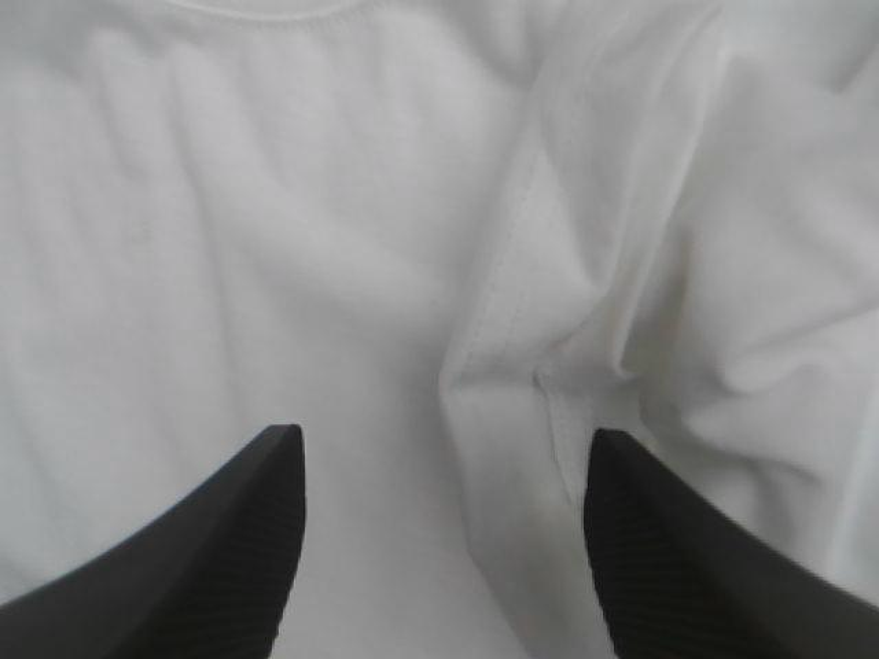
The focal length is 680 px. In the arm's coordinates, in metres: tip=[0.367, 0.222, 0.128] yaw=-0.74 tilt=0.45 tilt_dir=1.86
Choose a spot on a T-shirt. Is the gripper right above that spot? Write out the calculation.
T-shirt: pixel (453, 236)
Spot straight below the gripper: (501, 420)
Offset right in the picture ~ -0.013 m
Offset up in the picture ~ 0.041 m
Picture right, in the arm's axes = (cos(yaw), sin(yaw)) = (cos(-0.74), sin(-0.74)) = (0.738, -0.674)
Picture up, in the arm's axes = (-sin(yaw), cos(yaw)) = (0.674, 0.738)
Move = offset right * picture right + offset up * picture up = -0.013 * (0.738, -0.674) + 0.041 * (0.674, 0.738) = (0.018, 0.039) m
New position = tip + move = (0.367, 0.222) + (0.018, 0.039) = (0.385, 0.261) m
Length of the move = sqrt(0.018**2 + 0.039**2) = 0.043 m
Lined up (within 0.02 m)? 0.043 >= 0.02, so no
